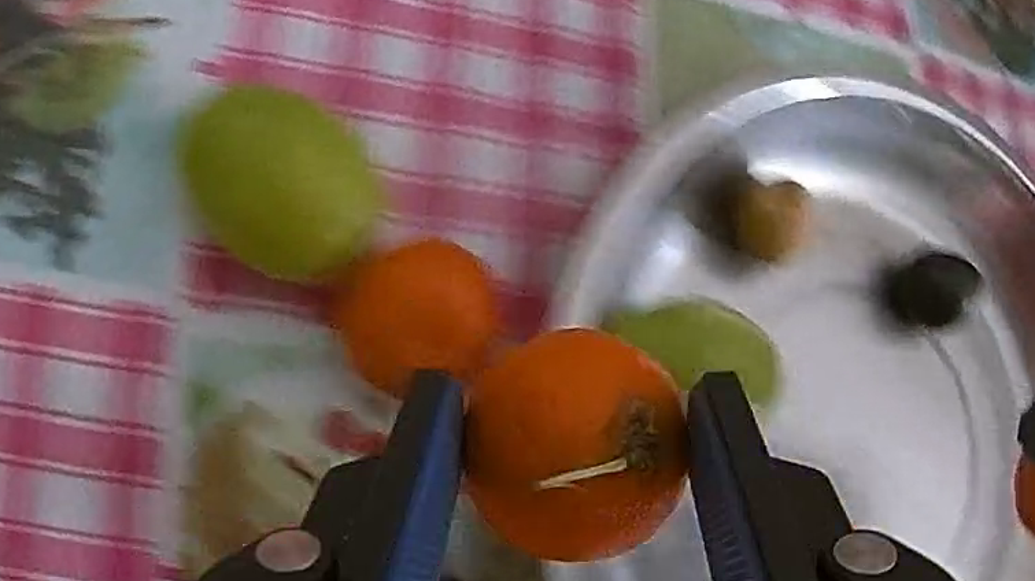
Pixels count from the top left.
Sliding the small orange @ <576, 409> over to the green fruit @ <287, 192> would move it in the image in this vertical direction: up.
In the image, the green fruit @ <287, 192> is, relative to the small orange @ <576, 409>, on the left.
the depth move for the small orange @ <576, 409> to reach the green fruit @ <287, 192>, relative to the camera, is farther
